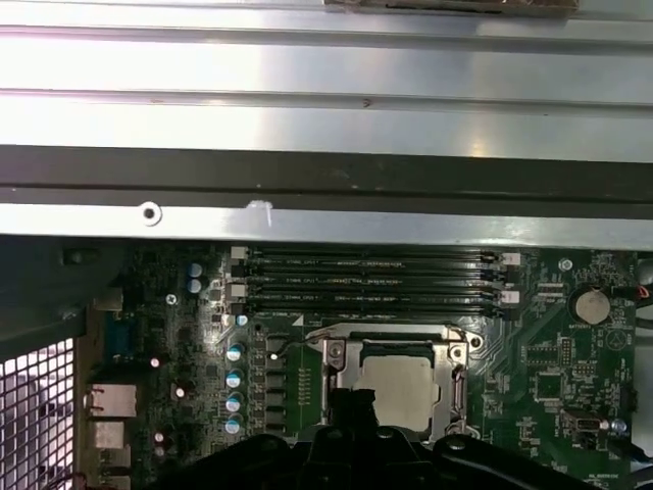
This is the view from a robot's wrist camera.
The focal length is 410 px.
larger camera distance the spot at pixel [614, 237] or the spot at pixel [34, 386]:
spot at pixel [34, 386]
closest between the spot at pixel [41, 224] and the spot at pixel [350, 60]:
spot at pixel [41, 224]
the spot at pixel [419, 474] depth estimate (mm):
94
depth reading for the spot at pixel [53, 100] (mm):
256
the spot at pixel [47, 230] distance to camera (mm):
84
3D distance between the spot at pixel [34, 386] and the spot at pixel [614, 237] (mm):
210
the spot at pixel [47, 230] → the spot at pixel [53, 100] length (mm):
226
